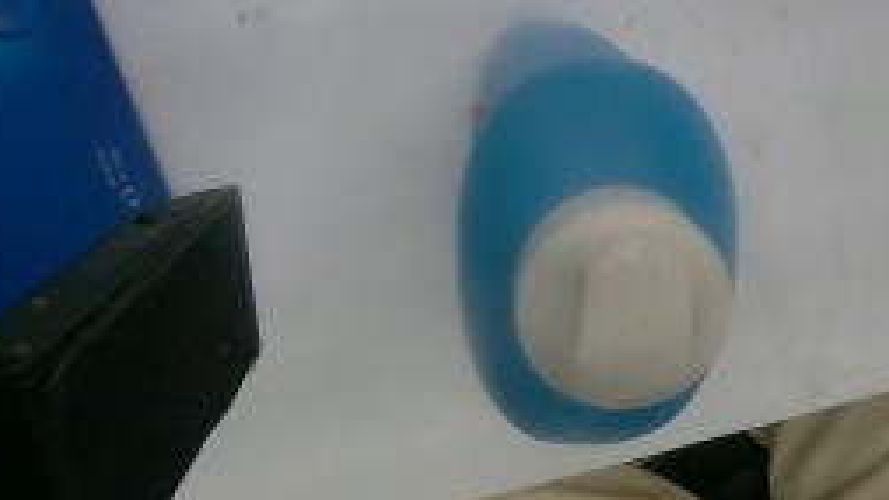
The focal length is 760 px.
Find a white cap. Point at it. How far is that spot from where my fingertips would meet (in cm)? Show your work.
Where the fingertips would meet: pixel (587, 219), depth ≈ 11.4 cm
White cap: pixel (621, 277), depth ≈ 10.3 cm
Ahead = object depth - fingertip depth = 10.3 - 11.4 = -1.1 cm
Right of the fingertips ≈ 0.4 cm
Down from the fingertips ≈ 0.7 cm
Straight-line distance = √(ahead² + right² + down²) = √((-1.1)² + 0.4² + 0.7²) = 1.4 cm
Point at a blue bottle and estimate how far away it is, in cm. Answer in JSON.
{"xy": [596, 208], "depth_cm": 11.4}
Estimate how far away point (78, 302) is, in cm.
7.0
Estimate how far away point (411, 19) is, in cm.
27.8
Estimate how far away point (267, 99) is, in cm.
28.2
